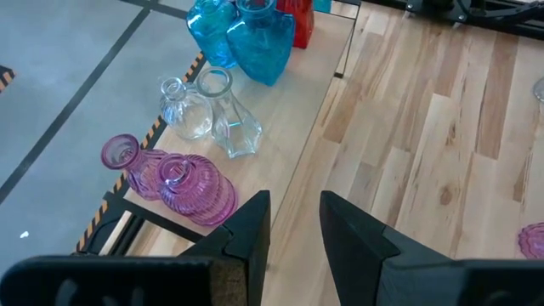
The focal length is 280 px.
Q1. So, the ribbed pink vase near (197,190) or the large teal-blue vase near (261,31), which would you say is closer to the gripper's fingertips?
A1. the ribbed pink vase

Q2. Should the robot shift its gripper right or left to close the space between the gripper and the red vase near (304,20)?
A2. right

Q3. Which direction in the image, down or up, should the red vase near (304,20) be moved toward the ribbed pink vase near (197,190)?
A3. down

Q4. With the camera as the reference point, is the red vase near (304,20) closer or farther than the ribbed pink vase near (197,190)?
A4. farther

